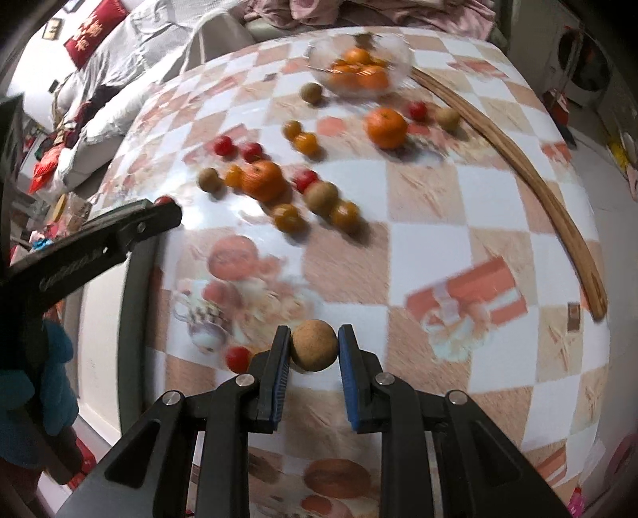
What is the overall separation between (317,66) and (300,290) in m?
0.261

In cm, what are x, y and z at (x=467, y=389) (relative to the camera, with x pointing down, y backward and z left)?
(8.4, -13.5, -11.0)

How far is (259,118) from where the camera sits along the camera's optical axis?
0.249m

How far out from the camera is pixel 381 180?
0.626 feet

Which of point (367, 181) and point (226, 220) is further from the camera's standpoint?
point (226, 220)

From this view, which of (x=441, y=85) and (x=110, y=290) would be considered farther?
(x=110, y=290)

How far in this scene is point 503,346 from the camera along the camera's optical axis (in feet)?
0.442

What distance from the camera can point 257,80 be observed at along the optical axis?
281 millimetres

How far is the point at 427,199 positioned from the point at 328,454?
8.39 inches

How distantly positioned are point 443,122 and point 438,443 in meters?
0.247

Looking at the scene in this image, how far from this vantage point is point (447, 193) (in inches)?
6.84

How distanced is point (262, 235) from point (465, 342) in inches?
7.12

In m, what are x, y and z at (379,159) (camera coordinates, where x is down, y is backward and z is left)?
(-0.099, -0.196, -0.059)

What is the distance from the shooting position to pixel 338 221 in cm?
17.4

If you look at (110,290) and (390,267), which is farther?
(110,290)

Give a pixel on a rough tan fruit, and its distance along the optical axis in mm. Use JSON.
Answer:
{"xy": [314, 345], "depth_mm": 108}

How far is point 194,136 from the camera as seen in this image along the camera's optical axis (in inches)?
10.83

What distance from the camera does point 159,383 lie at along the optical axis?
19.4 centimetres
